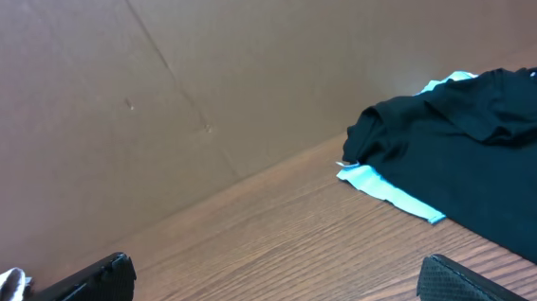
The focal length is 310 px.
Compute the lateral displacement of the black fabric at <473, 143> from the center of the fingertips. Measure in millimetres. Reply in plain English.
The side-to-side move that centers the gripper on the black fabric at <473, 143> is 234 millimetres to the right.
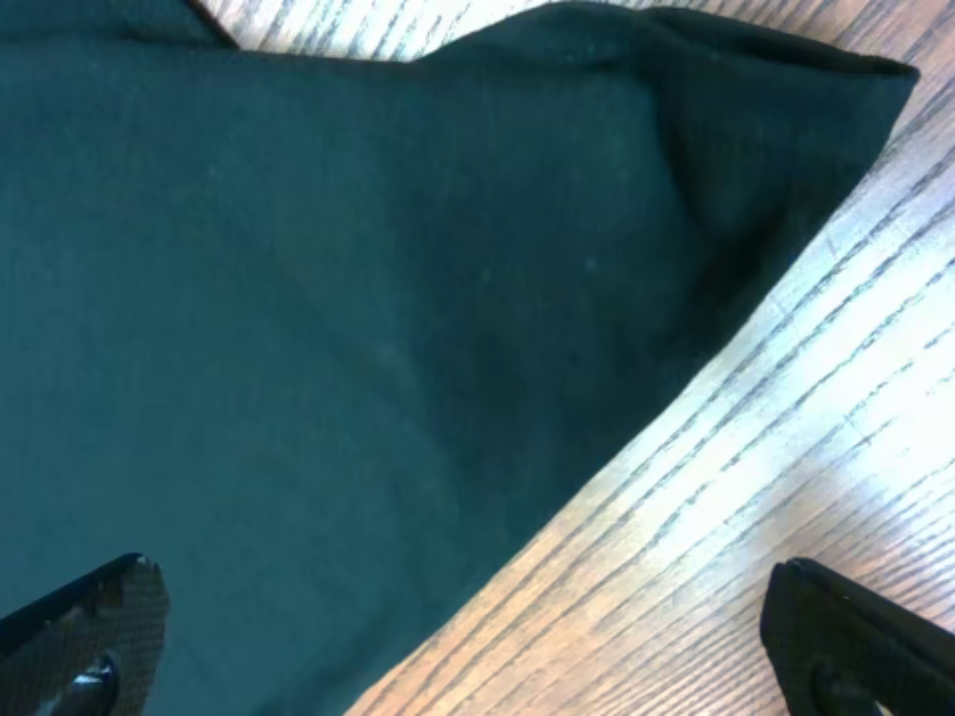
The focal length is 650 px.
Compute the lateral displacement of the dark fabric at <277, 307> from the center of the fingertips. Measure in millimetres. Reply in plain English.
The side-to-side move that centers the gripper on the dark fabric at <277, 307> is 56 millimetres to the left.
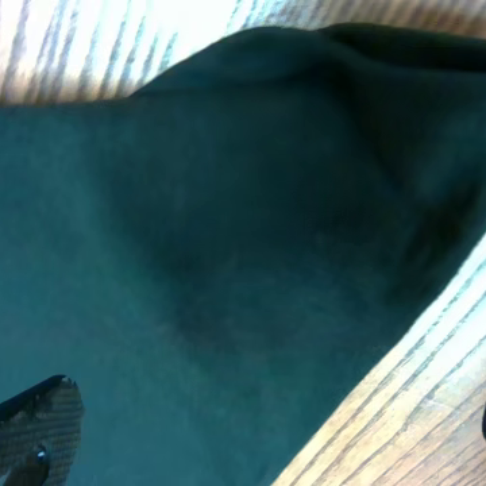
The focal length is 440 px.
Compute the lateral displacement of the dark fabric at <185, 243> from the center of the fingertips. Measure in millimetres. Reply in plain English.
The side-to-side move that centers the gripper on the dark fabric at <185, 243> is 30 millimetres to the left.
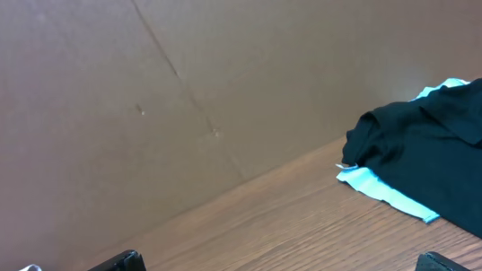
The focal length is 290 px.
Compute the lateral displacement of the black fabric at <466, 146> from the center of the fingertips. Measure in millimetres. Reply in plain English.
The side-to-side move that centers the gripper on the black fabric at <466, 146> is 234 millimetres to the right.
